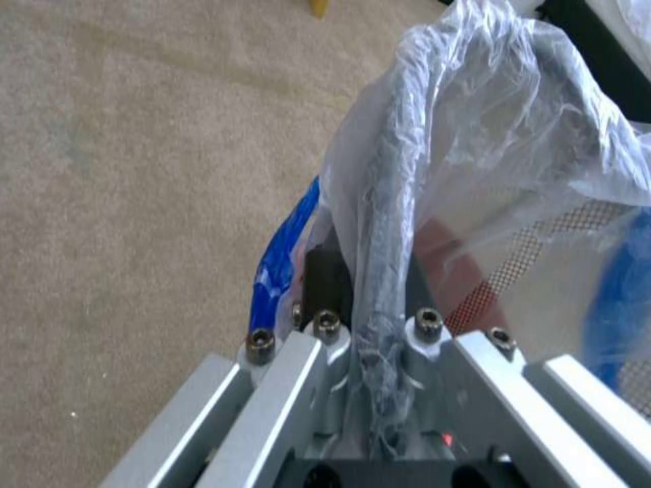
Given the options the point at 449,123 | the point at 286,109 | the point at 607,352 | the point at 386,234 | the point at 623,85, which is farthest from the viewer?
the point at 623,85

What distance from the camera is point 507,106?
0.14 metres

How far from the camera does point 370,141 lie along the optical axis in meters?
0.11

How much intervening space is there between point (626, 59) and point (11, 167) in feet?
7.61

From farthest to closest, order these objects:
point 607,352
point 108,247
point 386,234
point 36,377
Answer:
1. point 108,247
2. point 36,377
3. point 607,352
4. point 386,234

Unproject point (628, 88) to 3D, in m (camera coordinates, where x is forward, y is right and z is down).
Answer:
(1.620, 1.491, -0.572)

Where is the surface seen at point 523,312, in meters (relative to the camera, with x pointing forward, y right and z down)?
(0.205, 0.123, 0.032)

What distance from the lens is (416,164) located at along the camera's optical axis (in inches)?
4.24

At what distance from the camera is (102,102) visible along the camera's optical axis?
54.5 centimetres

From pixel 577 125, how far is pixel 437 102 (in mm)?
73

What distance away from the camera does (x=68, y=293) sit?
0.41 meters

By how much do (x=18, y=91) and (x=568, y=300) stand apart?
698 mm

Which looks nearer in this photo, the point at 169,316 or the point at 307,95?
the point at 169,316

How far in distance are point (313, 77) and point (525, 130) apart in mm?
778

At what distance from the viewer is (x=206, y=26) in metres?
0.75

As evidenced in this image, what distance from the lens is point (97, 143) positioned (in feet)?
1.68

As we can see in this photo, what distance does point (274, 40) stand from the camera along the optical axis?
0.85 m

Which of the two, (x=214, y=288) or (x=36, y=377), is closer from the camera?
(x=36, y=377)

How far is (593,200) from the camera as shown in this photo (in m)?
0.17

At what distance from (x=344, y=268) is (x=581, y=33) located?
2.34 m

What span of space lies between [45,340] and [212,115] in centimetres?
39.4

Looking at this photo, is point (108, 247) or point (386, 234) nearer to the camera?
point (386, 234)

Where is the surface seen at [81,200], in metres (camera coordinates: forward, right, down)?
(0.466, -0.348, -0.045)
